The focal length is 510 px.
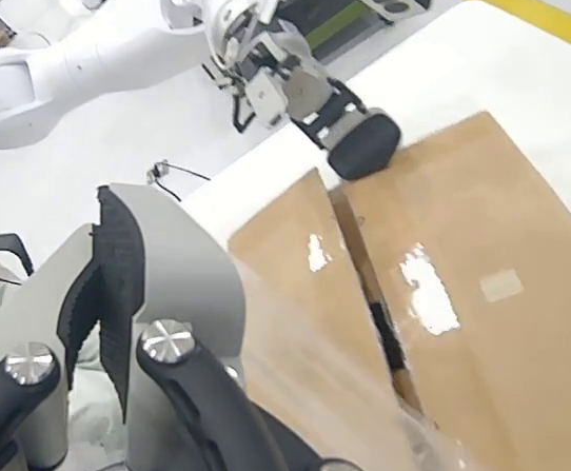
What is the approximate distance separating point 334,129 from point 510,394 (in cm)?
23.5

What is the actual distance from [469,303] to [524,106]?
1.292ft

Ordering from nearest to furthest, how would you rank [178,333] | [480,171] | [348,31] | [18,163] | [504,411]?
[178,333]
[504,411]
[480,171]
[348,31]
[18,163]

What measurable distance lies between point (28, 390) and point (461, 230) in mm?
364

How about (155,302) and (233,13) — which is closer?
(155,302)

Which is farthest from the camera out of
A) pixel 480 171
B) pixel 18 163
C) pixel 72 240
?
pixel 18 163

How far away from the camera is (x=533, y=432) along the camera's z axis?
30.3cm

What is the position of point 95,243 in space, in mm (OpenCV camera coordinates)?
(-43, 2, 109)

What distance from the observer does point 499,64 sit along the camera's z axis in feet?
2.364

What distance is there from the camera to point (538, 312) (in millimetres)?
340

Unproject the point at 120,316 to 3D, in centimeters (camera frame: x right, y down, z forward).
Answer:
(-3.3, 1.7, 9.9)

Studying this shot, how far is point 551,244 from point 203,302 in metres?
0.315

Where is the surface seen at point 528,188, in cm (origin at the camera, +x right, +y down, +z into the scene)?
(15.6, -3.1, 39.2)

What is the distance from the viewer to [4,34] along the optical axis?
4.609m

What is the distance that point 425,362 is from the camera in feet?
1.149

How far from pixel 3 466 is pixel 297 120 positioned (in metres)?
0.410

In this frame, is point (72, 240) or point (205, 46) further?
point (205, 46)

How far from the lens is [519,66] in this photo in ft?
2.312

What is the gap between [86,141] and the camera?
110.79 inches

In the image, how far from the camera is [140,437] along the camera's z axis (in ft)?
0.277

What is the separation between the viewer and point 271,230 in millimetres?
503

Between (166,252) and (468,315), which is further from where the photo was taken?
(468,315)

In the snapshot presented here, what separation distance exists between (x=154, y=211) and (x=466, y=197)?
1.127 ft
